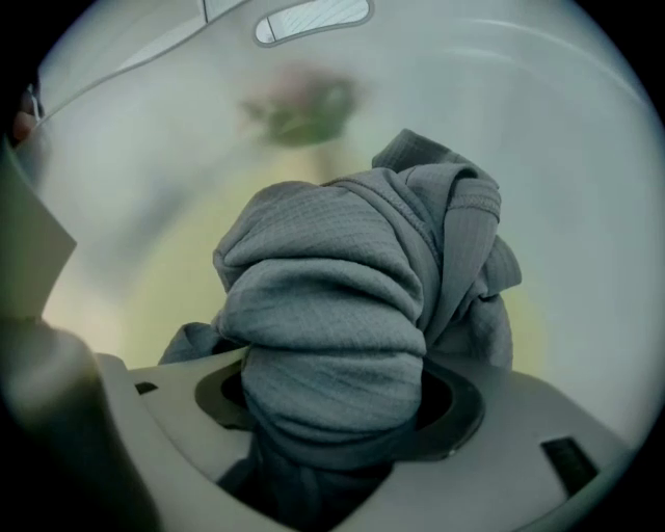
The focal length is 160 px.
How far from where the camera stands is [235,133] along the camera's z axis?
569 millimetres

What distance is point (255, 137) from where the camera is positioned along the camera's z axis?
0.535m

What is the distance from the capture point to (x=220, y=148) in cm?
53.2

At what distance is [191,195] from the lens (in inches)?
14.50

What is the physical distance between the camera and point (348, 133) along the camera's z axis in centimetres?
46.2
